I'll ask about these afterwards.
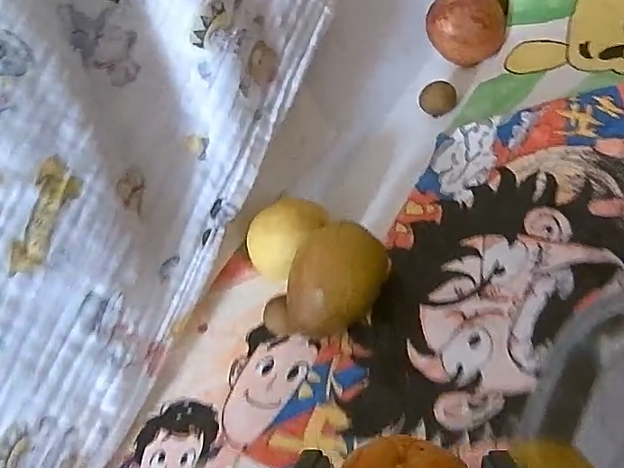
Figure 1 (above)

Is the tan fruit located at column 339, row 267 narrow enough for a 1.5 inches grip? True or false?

False.

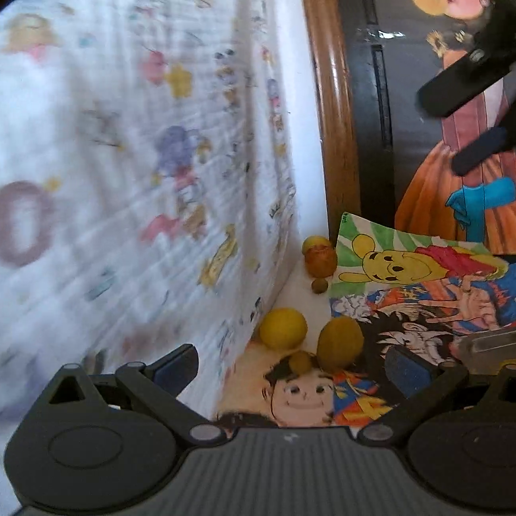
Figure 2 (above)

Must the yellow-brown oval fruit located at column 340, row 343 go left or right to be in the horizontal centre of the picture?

Left.

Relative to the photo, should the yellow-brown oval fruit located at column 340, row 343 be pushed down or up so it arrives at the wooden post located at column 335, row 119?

Up.

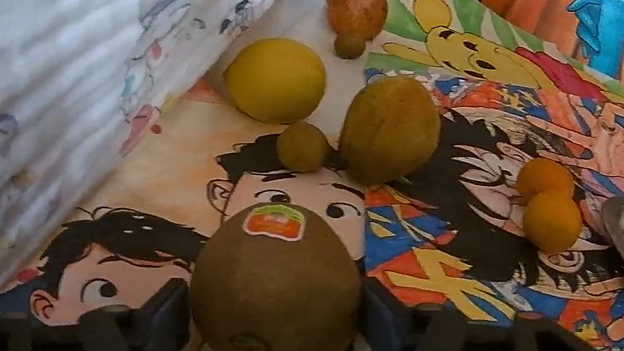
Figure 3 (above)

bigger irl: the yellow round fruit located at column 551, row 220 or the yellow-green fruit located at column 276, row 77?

The yellow-green fruit.

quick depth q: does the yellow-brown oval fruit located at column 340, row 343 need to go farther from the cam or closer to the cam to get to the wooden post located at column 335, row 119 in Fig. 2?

Farther.

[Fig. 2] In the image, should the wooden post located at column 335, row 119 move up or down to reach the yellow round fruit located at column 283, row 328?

Down.

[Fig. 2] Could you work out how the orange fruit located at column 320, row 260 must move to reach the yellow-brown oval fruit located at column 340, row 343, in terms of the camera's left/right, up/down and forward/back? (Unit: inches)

Right by 0.0 inches, down by 4.1 inches and back by 9.1 inches.

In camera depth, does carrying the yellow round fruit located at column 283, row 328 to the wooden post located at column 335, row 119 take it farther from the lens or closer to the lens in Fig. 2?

Farther.

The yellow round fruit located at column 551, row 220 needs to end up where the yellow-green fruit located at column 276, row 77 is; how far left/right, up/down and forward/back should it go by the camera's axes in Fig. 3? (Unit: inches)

Left by 5.6 inches, up by 3.2 inches and forward by 2.3 inches.

